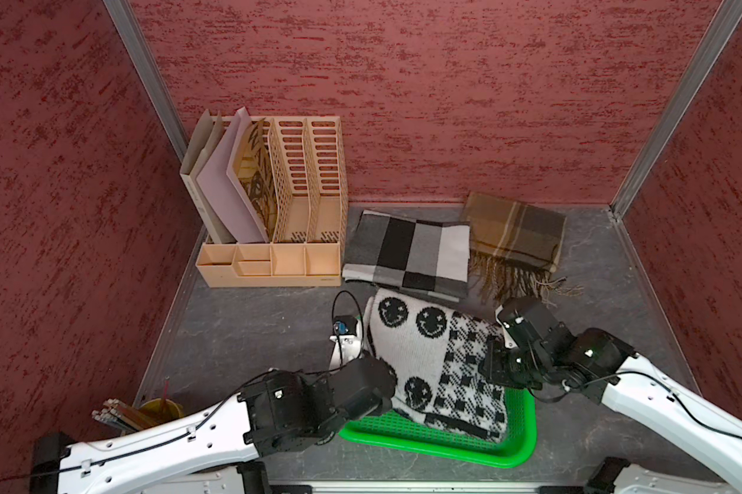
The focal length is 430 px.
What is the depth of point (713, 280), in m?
0.912
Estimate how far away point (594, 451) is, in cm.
82.2
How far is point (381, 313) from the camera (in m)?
0.844
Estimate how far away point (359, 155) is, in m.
1.132
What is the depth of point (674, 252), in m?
1.037
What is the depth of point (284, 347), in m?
0.955
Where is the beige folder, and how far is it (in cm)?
(216, 233), 99.3 cm
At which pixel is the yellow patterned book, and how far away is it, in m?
(253, 172), 1.009 m
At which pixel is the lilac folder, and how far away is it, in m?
(232, 208), 0.990 m
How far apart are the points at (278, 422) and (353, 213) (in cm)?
78.4
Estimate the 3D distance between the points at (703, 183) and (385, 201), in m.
0.782
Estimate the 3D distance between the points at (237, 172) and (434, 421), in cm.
64.4
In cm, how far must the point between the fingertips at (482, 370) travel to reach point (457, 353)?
5.2
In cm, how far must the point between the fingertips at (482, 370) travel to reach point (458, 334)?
7.6
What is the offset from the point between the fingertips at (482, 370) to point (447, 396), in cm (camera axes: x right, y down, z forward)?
-6.5, 4.2, -1.8
